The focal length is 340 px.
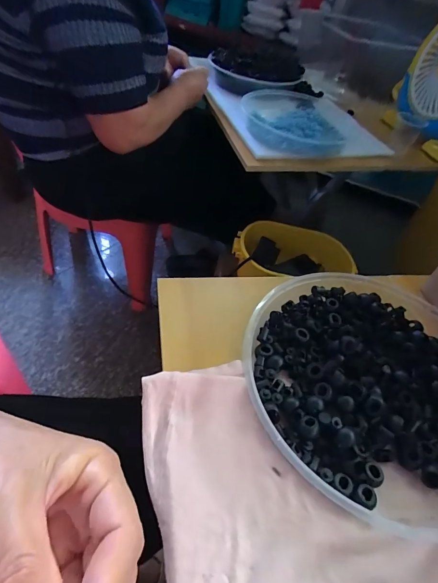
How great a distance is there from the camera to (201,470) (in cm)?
25.5

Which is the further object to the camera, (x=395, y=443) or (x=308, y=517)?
(x=395, y=443)

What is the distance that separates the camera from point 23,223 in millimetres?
1151

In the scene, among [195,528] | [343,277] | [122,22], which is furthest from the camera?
[122,22]

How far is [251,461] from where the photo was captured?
0.870 ft

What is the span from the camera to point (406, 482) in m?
0.271

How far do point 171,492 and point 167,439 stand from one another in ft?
0.120

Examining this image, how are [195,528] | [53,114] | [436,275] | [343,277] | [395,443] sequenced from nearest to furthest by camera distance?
[195,528], [395,443], [343,277], [436,275], [53,114]

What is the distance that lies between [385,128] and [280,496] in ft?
3.286

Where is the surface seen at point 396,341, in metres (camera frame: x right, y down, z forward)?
(0.181, 0.051, 0.349)

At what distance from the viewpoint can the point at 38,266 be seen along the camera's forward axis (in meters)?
1.037

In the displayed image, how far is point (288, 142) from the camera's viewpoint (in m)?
0.640

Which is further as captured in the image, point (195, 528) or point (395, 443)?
point (395, 443)

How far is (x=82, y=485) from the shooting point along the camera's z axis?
0.157 metres

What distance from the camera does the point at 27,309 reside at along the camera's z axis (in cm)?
93.6

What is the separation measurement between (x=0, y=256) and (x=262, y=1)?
1453 millimetres

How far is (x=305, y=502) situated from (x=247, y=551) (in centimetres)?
5.4

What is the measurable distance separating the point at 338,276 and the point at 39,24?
49.4 cm

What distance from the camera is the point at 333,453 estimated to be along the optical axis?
266 millimetres

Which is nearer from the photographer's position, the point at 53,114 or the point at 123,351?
the point at 53,114

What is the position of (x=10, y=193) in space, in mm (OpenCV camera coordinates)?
(-747, -351, 1222)

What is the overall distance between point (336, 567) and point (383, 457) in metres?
0.092

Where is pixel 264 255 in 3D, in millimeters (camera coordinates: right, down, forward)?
(98, -77, 733)
